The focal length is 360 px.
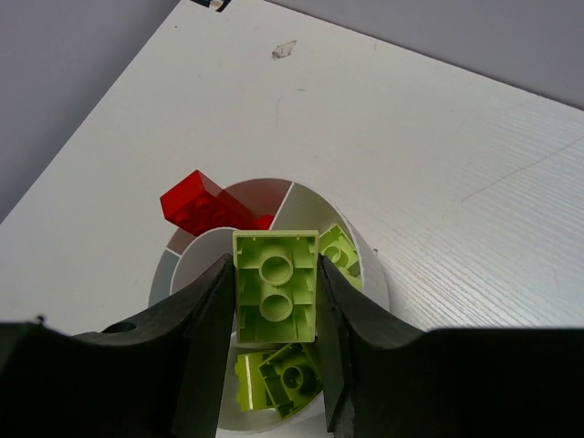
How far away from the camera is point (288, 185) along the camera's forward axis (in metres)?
0.225

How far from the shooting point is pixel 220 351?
111 mm

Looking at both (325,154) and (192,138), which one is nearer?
(325,154)

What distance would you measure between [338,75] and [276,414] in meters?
0.309

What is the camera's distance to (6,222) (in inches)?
22.07

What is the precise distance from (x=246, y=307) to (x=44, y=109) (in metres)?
0.597

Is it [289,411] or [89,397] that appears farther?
[289,411]

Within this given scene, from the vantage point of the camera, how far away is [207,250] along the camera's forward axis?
0.692 feet

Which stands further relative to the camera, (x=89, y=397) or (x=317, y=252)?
(x=317, y=252)

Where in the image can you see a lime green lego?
(275, 282)

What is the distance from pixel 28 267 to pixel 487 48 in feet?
1.934

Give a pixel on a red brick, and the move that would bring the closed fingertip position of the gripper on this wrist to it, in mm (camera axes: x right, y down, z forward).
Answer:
(196, 205), offset (-51, -28, 65)

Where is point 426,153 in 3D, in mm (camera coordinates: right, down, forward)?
(109, -58, 289)

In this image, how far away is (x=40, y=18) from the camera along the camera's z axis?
1.624 feet

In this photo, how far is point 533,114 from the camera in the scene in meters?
0.262

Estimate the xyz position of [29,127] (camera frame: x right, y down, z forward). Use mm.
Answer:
(-413, -153, 555)

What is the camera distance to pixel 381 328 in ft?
0.253

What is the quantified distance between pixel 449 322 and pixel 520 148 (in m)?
0.137

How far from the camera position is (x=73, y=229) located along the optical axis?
47.3 centimetres
